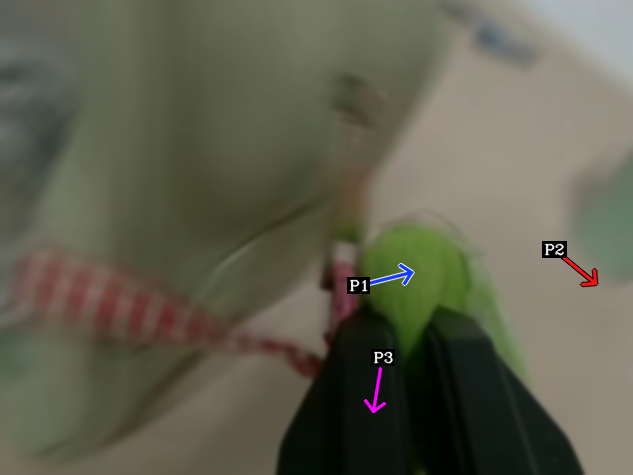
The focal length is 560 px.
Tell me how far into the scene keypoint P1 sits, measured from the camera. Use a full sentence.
In this image, the depth of keypoint P1 is roughly 3.5 inches.
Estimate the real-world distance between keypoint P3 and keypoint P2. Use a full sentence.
Between keypoint P3 and keypoint P2, the distance is 13.0 inches.
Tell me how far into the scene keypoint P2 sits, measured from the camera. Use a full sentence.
Seen from the camera, keypoint P2 lies at a depth of 13.6 inches.
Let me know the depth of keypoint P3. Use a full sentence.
Along the camera's viewing axis, keypoint P3 is 2.6 inches out.
